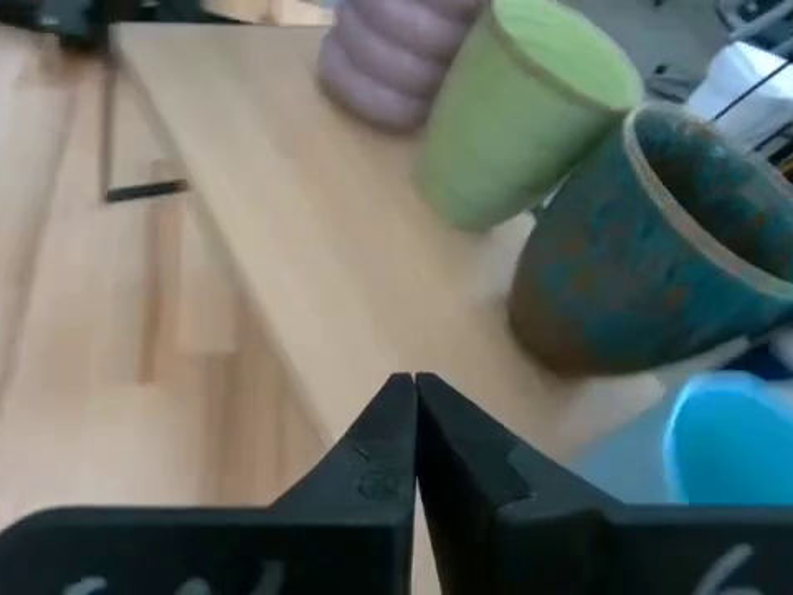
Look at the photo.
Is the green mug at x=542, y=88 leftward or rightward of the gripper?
right
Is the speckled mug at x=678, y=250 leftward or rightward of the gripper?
right
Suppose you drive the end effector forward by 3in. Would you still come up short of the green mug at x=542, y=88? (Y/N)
Y
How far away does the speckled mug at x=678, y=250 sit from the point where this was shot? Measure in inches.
7.2in
